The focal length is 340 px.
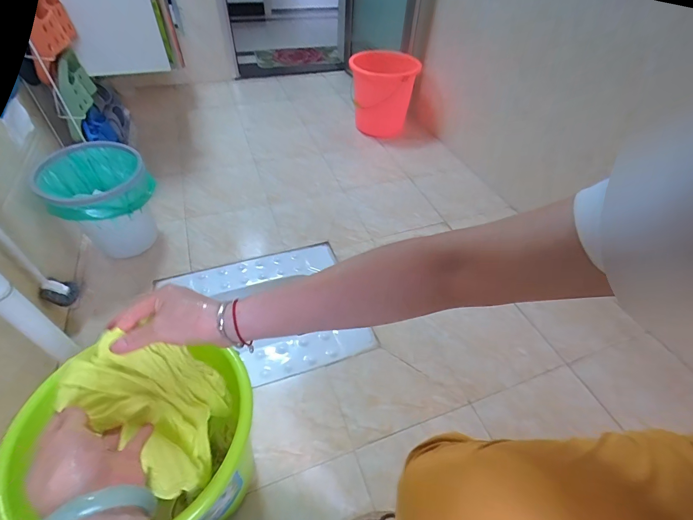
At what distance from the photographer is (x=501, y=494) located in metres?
0.286

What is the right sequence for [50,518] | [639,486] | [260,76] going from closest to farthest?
[50,518] → [639,486] → [260,76]

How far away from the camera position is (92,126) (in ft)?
3.787

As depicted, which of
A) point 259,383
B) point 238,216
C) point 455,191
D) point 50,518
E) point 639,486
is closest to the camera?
point 50,518

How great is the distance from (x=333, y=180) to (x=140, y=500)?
1252mm

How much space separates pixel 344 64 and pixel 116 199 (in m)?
1.623

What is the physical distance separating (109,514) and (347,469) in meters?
0.590

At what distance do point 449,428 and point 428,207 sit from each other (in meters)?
0.808

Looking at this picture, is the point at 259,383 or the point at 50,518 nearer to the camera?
the point at 50,518

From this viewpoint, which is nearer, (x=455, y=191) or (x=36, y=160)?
(x=36, y=160)

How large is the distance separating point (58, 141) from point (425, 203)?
1.286 m

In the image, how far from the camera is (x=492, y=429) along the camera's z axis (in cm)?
77.9

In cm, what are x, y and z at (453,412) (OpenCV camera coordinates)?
(25.5, 36.3, 80.5)

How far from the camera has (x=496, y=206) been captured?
1327 millimetres

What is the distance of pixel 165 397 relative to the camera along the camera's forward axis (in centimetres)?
39.0

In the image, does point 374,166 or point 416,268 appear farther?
point 374,166

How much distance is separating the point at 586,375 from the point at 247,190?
1.233m

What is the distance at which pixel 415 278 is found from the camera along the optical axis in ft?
1.060

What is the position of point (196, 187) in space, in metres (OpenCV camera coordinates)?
(-0.582, -0.279, 1.309)

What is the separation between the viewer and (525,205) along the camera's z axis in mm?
1372

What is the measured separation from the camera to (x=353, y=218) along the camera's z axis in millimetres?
1228

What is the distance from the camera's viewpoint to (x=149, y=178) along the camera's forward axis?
0.998 metres

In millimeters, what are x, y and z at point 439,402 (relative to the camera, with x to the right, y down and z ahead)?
(224, 346, 820)
